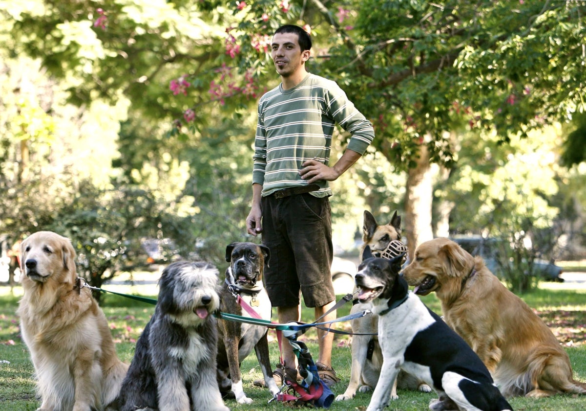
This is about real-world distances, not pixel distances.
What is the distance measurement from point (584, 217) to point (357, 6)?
33.1 meters

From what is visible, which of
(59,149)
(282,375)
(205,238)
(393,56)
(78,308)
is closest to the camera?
(78,308)

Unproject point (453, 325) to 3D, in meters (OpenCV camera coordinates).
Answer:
(1.36, 1.01, 5.34)

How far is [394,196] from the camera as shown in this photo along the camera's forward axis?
34969 mm

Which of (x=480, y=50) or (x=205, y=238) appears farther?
(x=205, y=238)

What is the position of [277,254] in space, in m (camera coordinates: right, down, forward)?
(-0.14, 0.44, 5.68)

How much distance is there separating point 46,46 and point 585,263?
1350 inches

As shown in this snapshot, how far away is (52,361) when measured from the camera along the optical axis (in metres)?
4.78

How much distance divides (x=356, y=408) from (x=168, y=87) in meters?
12.6

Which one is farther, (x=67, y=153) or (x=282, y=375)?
(x=67, y=153)

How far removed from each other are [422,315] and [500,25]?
21.5 feet

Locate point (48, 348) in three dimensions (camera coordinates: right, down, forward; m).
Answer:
(-1.85, 1.08, 4.76)

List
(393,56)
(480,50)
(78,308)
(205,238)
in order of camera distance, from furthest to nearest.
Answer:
1. (205,238)
2. (393,56)
3. (480,50)
4. (78,308)

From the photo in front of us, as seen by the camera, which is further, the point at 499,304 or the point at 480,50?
the point at 480,50

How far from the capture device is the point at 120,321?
36.1ft

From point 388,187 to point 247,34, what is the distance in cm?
2573

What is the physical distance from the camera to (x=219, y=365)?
5.68 m

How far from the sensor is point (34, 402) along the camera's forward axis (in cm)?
534

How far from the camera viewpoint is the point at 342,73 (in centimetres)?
1010

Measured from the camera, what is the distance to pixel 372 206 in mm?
37219

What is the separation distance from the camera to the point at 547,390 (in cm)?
508

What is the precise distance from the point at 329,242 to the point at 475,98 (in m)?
5.07

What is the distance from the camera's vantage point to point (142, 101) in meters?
17.0
